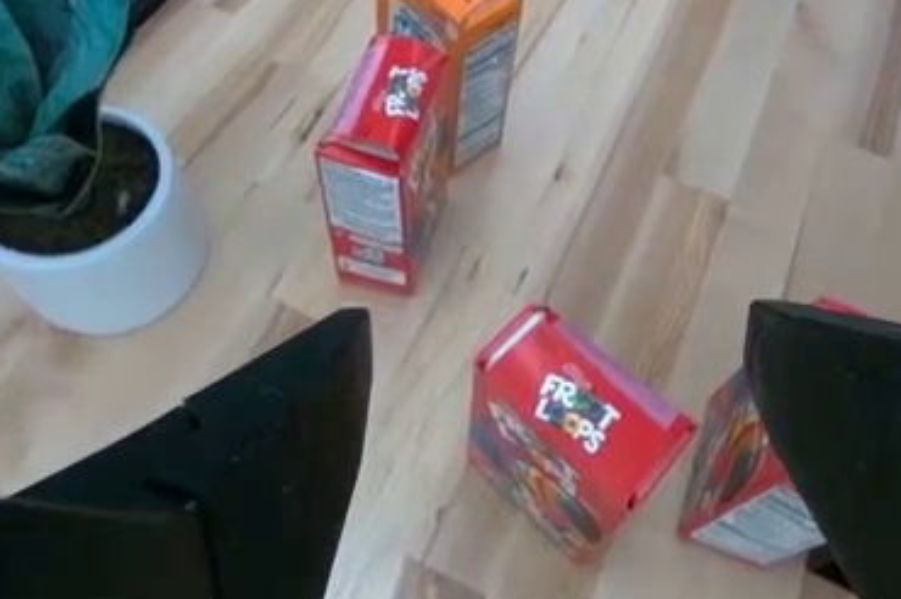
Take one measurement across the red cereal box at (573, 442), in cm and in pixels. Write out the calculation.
True size ~ 7.5 cm
Edge pixels: (475, 366), (644, 498)
Size in pixels = sqrt((644 - 475)**2 + (498 - 366)**2) = 214 px
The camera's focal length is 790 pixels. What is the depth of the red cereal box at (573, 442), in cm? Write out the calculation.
Distance = focal length * true size / size in pixels = 790 * 7.5 / 214 = 27.7 cm
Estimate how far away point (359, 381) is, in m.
0.10
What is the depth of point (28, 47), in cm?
33.7
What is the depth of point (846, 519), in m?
0.08
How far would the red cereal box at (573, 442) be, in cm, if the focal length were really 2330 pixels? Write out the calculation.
Distance = focal length * true size / size in pixels = 2330 * 7.5 / 214 = 81.7 cm
